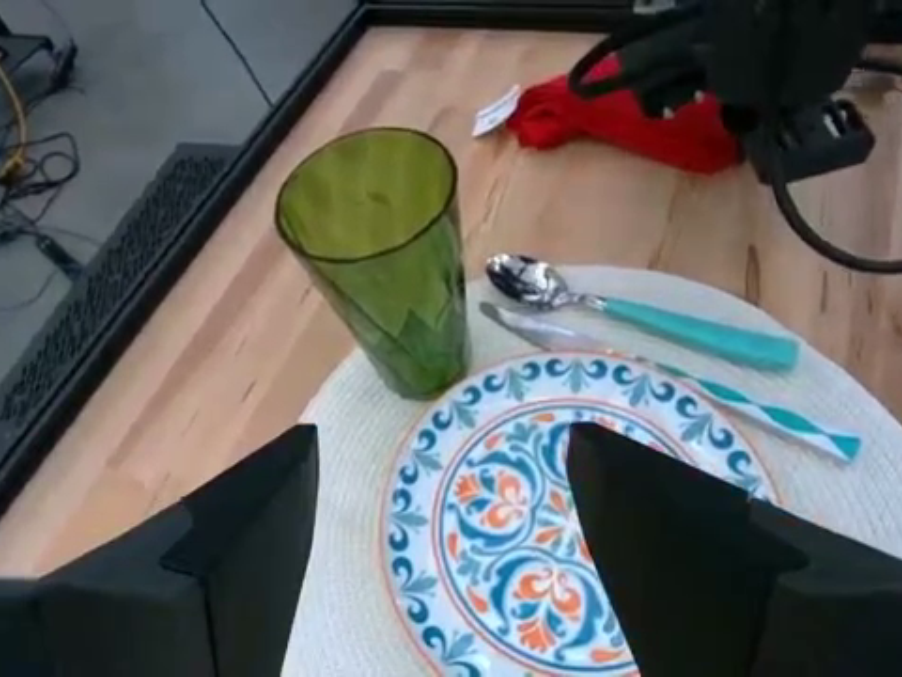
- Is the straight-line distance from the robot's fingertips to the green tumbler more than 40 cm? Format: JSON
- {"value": false}
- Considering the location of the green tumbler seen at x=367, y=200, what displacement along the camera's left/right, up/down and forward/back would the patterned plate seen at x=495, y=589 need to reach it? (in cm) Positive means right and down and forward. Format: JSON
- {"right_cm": -6.8, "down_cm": -21.0, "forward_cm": 1.7}
